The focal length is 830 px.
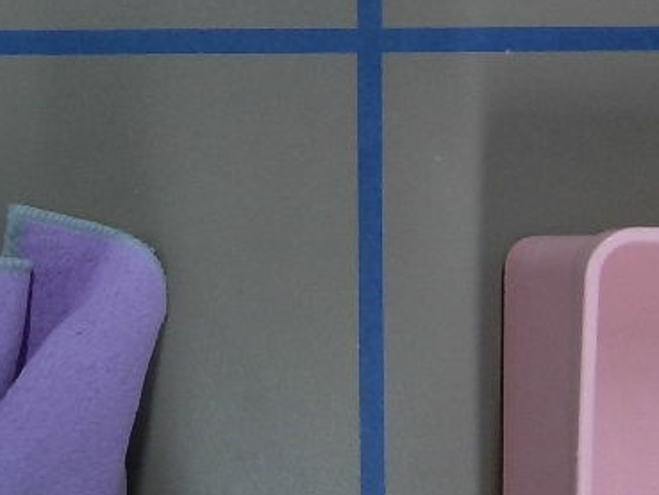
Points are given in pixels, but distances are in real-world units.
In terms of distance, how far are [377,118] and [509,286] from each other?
0.083 m

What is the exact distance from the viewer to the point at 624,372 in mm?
349

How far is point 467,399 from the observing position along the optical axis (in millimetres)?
347

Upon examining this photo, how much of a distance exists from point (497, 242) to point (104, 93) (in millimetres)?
170

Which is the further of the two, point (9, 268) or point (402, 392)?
point (402, 392)

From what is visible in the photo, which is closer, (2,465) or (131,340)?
(2,465)

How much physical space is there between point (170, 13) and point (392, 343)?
16.1 cm

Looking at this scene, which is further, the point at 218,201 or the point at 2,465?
the point at 218,201

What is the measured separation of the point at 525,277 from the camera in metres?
0.306

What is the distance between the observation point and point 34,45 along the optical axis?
318 millimetres

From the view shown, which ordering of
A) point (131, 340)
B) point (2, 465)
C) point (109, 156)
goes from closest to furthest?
point (2, 465) → point (131, 340) → point (109, 156)

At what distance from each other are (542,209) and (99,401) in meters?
0.188

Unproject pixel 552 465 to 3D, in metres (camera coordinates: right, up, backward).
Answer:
(0.069, -0.068, -0.274)

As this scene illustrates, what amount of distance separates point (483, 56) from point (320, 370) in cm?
14.3

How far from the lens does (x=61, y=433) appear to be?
276 millimetres

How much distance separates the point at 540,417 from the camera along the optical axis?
0.955 feet

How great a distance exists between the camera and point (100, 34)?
0.320 m

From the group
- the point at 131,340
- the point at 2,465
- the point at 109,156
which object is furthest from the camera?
the point at 109,156

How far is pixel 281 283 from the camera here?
0.336m

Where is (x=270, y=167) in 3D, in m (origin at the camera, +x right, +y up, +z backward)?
(-0.024, 0.032, -0.332)

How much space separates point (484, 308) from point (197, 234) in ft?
0.394

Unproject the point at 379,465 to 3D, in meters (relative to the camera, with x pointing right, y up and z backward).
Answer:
(0.020, -0.087, -0.346)

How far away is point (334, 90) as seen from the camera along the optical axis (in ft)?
1.088
